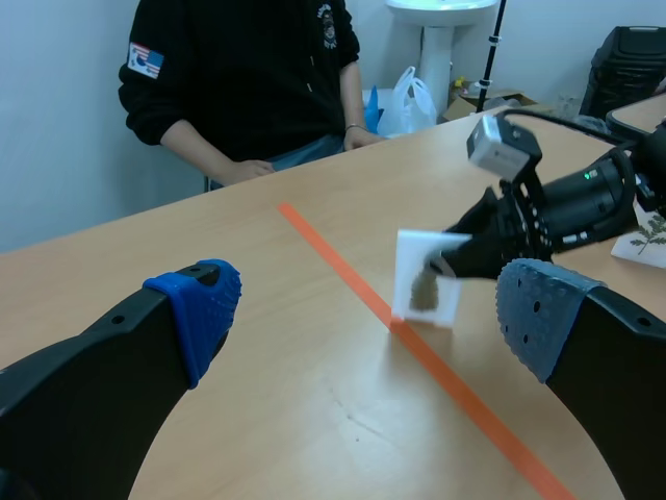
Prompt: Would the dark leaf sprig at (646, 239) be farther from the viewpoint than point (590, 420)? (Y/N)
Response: Y.

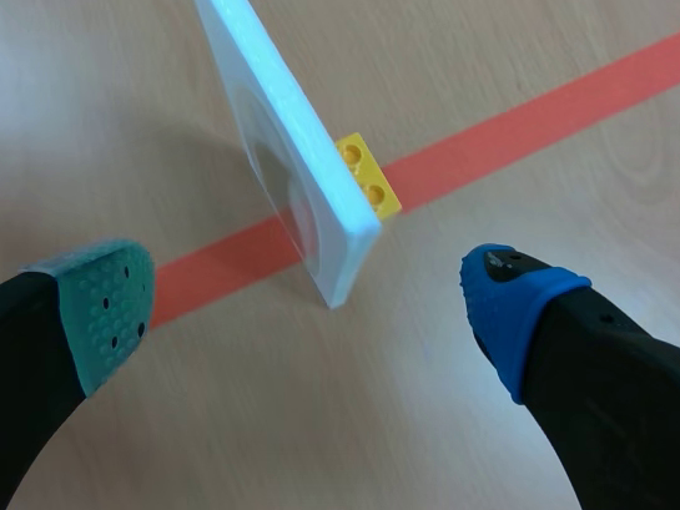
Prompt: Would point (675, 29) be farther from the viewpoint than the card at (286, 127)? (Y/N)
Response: Y.

